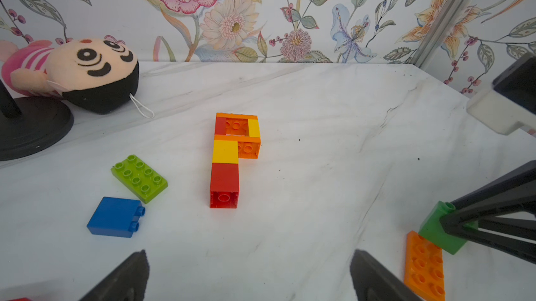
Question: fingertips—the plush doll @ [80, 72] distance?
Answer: roughly 31.2 centimetres

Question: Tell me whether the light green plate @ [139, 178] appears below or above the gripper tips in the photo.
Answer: In the photo, the light green plate @ [139, 178] is above the gripper tips.

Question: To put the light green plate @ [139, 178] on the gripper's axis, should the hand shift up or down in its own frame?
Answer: The gripper should go down.

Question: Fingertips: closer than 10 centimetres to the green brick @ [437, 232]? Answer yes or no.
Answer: No.

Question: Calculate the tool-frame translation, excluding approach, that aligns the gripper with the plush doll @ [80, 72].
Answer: To line the gripper up with the plush doll @ [80, 72] in its own frame, it should move 21.8 centimetres to the left and 3.9 centimetres up.

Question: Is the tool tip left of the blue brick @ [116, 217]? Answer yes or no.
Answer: No.

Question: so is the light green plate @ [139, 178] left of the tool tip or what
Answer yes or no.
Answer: Yes.

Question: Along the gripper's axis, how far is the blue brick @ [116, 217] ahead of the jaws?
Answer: That'd be 9.6 centimetres.

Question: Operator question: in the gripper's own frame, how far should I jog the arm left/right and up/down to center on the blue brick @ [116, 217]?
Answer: The in-plane displacement from the gripper axis to the blue brick @ [116, 217] amounts to 13.2 centimetres to the left and 6.9 centimetres down.

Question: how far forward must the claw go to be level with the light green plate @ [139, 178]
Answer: It's 14.3 centimetres.

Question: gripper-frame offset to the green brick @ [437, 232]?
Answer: You'd move 17.8 centimetres to the right, 7.6 centimetres down and 8.3 centimetres forward.

